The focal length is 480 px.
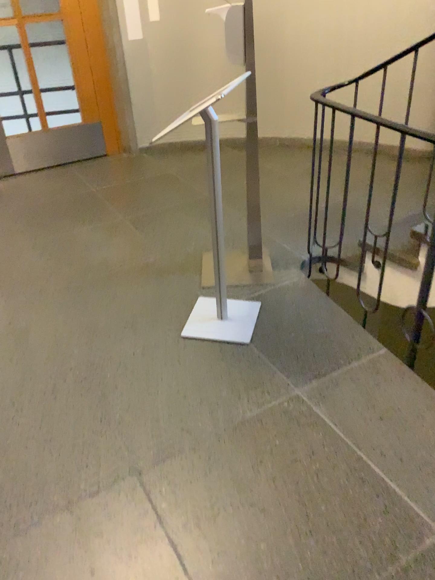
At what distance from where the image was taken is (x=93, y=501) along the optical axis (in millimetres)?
1555

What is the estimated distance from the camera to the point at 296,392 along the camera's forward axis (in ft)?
6.28

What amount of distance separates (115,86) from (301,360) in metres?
3.32

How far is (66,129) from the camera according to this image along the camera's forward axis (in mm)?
4371

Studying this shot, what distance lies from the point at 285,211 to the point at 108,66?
2154 millimetres

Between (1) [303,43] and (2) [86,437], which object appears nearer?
(2) [86,437]

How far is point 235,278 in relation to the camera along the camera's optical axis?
8.55 feet

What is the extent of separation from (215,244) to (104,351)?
2.33 ft

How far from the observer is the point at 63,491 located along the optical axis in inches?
62.6

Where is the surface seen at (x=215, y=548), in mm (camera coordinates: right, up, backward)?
(-4, -768, -1399)

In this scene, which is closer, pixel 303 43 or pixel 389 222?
pixel 389 222

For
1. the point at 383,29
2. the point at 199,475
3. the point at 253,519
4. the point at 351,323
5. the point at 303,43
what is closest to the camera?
the point at 253,519

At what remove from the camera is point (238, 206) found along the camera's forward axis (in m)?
3.34

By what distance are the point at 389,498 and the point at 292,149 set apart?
374cm

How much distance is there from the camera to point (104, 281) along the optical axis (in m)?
2.72

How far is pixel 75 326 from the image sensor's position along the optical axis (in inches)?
93.4

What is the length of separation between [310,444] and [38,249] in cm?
220

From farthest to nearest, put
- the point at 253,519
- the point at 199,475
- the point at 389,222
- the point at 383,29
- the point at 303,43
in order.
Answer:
the point at 303,43, the point at 383,29, the point at 389,222, the point at 199,475, the point at 253,519

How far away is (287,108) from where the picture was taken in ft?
14.6

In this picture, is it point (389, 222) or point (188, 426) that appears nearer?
point (188, 426)

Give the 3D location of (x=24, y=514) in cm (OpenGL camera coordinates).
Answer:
(-61, -73, -153)

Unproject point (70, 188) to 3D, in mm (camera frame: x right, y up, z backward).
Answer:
(-1233, 806, -4059)

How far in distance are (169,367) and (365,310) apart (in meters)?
0.94
